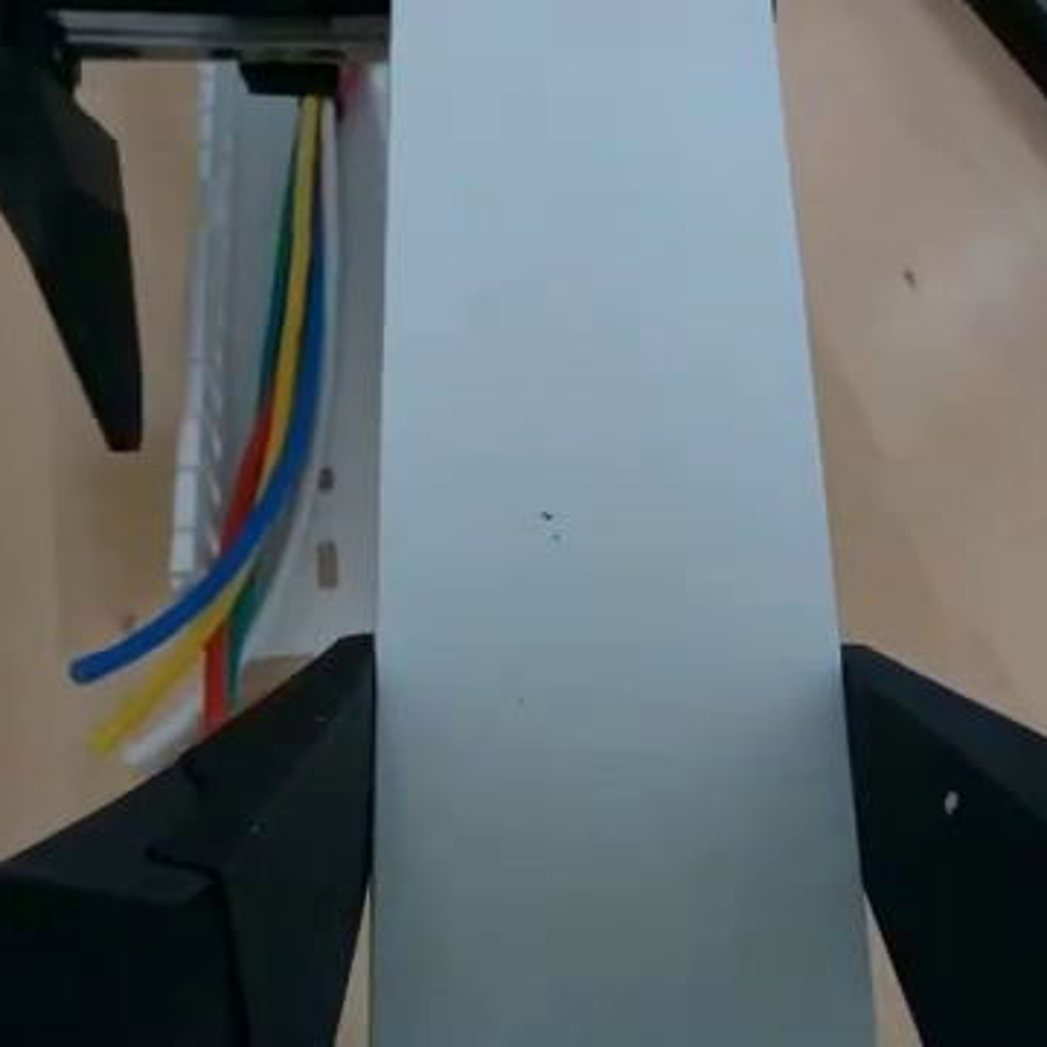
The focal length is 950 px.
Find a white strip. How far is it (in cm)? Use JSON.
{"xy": [620, 905], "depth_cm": 9.2}
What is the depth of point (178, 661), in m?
0.217
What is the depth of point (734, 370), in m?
0.105
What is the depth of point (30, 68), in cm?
17.7
